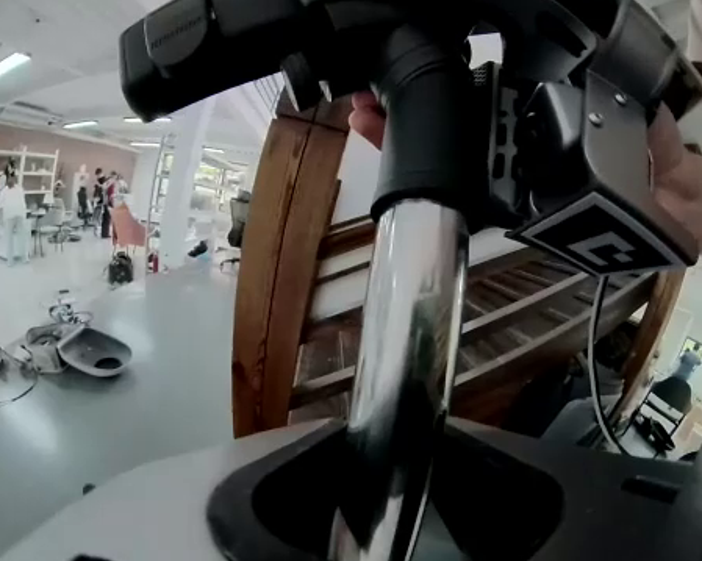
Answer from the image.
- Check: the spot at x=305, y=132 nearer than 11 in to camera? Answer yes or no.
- no
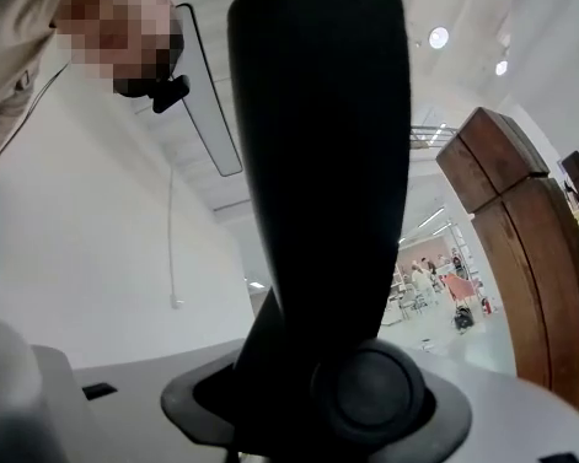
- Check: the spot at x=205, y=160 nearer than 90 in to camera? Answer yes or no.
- yes
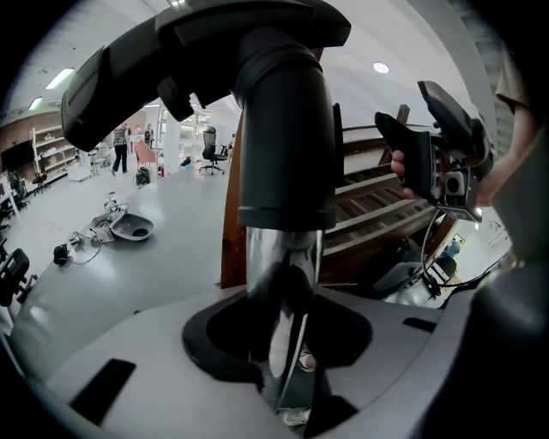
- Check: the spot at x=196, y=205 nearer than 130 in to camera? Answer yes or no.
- yes
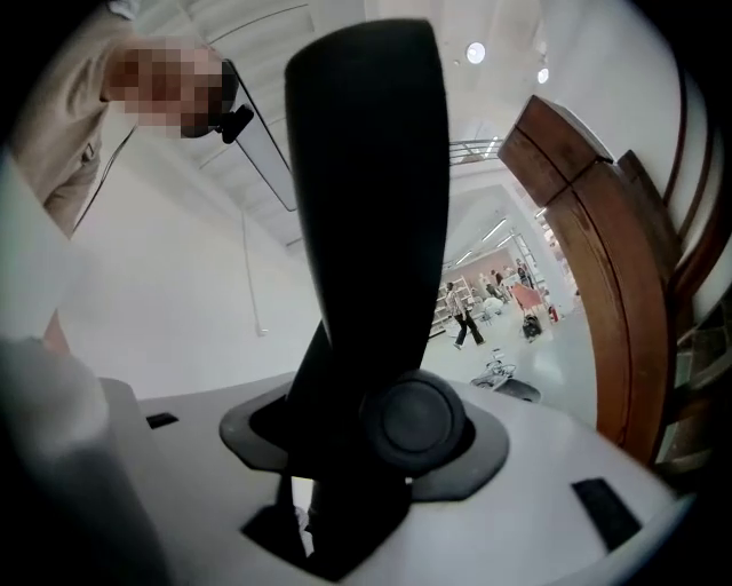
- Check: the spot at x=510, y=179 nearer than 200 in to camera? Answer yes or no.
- yes
